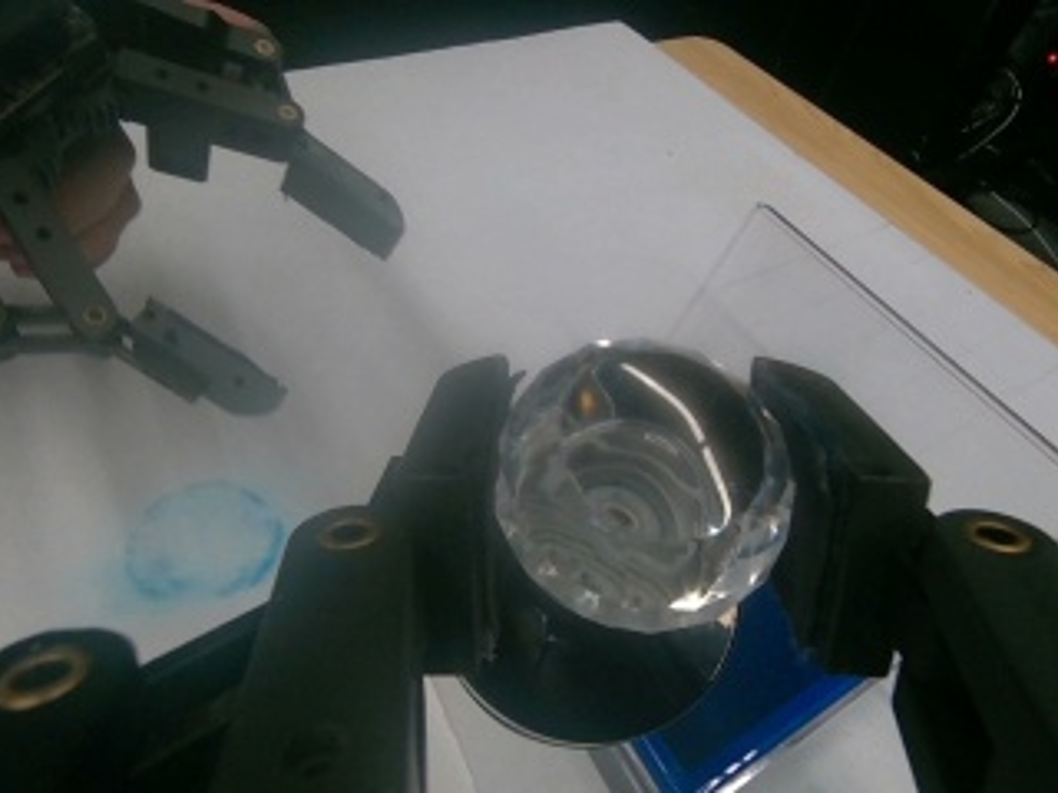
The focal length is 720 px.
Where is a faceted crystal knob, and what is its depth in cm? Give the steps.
Position in the image: (643, 497)
Edge pixels: (644, 345), (644, 629)
Span in the image = 629 - 345 = 284 px
Physical span ≈ 3.6 cm
Distance from the camera = focal length × physical span / span in the image = 720 × 3.6 / 284 = 9.1 cm
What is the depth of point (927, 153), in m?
1.67
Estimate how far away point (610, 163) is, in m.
0.42
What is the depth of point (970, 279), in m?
0.43
